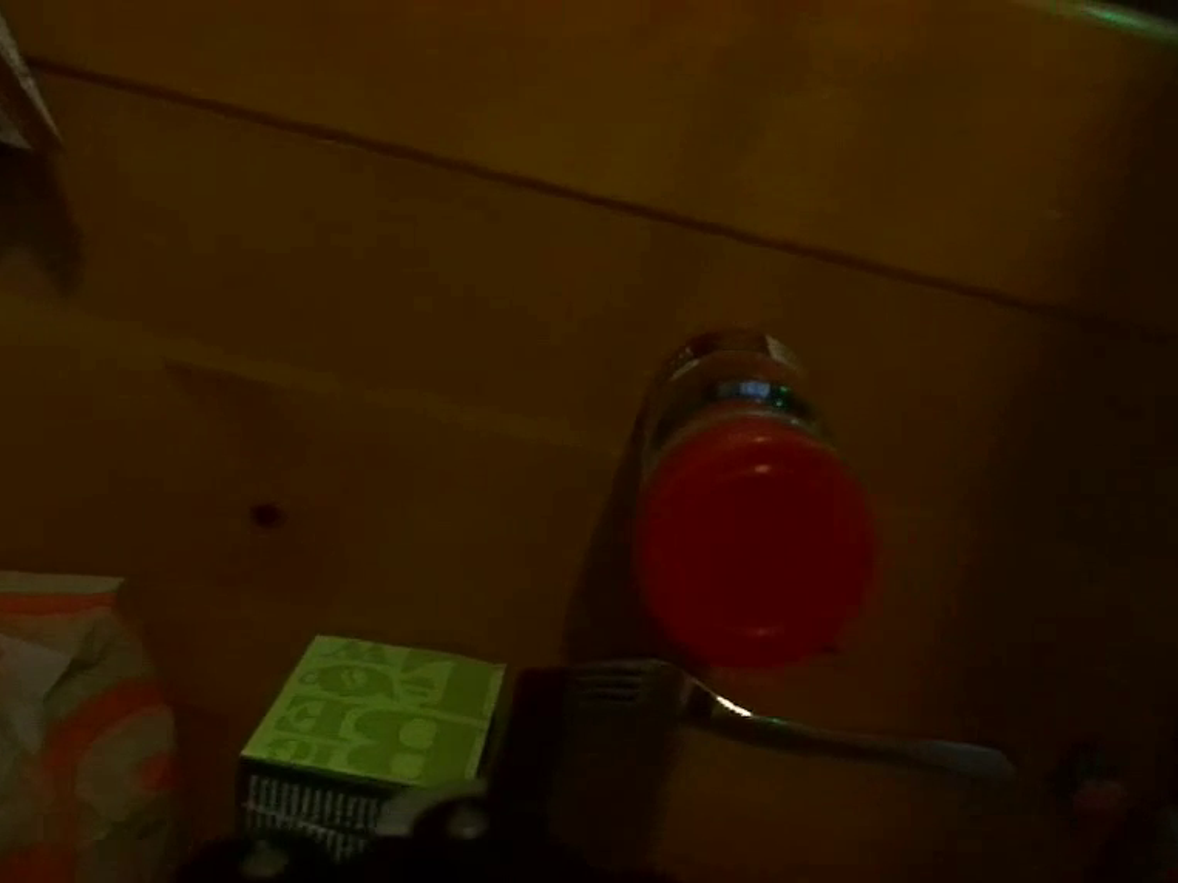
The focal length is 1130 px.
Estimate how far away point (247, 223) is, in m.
0.348
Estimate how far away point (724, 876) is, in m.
0.441
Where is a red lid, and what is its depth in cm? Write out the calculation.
Location: (754, 527)
Edges: (754, 417), (754, 666)
Apparent size = 666 - 417 = 249 px
True size ~ 5.3 cm
Depth = focal length * true size / apparent size = 1130 * 5.3 / 249 = 24.1 cm
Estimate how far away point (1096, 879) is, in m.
0.440
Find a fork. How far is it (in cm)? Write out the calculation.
Location: (616, 684)
Edges: (567, 671), (1014, 772)
Apparent size = sqrt((1014 - 567)**2 + (772 - 671)**2) = 458 px
True size ~ 16.9 cm
Depth = focal length * true size / apparent size = 1130 * 16.9 / 458 = 41.7 cm
